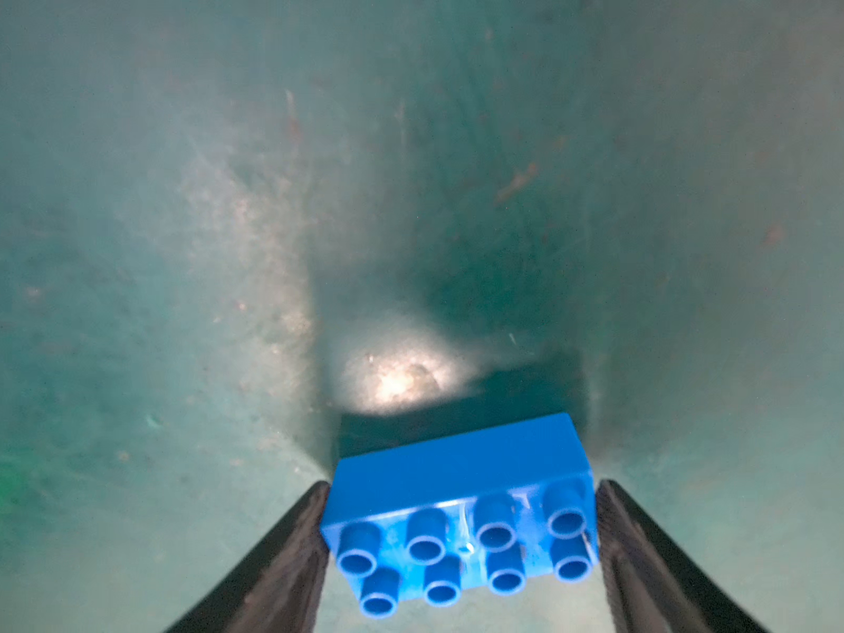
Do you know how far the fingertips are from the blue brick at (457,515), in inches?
0.8 inches
